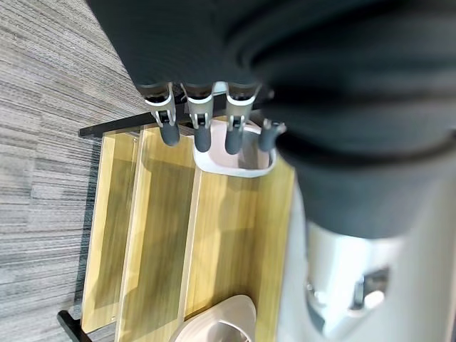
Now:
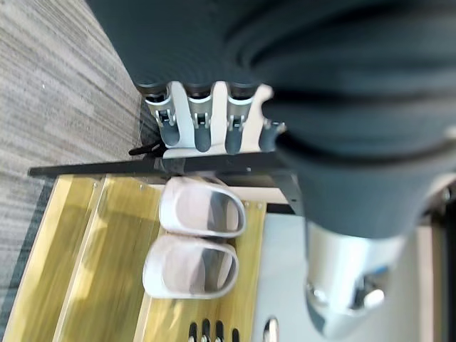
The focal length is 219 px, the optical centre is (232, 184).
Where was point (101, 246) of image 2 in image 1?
[149, 191]
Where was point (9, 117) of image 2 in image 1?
[52, 83]
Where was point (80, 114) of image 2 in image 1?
[110, 71]
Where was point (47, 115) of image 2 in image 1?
[82, 76]
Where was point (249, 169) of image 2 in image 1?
hidden
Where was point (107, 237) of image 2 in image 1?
[152, 183]
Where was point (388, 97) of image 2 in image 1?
on the gripper
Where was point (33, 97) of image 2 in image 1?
[67, 61]
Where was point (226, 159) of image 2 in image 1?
hidden
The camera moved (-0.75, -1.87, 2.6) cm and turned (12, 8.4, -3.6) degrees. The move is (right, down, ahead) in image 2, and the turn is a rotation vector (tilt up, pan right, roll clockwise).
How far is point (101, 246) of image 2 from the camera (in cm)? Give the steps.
Match in image 1: (149, 191)
Lens distortion: small
Without the rotation = (149, 191) rotated by (-12, -8.4, 3.6) degrees = (105, 233)
Parallax in y = 233 - 246 = -13 px
Pixels from centre = 233 - 184 = 49 px
Depth = (focal length * move down - pixels from centre * move ahead) / parallax = (219 * (-1.87) - 49 * 2.6) / (-13) = (-409.53 - 127.4) / (-13) = -536.93 / (-13) = 41.3 cm
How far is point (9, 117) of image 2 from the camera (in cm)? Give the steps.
Match in image 1: (52, 83)
Lens distortion: small
Without the rotation = (52, 83) rotated by (-12, -8.4, 3.6) degrees = (15, 112)
Parallax in x = 15 - 9 = 6 px, too small to triangulate
Depth: about 48.5 cm
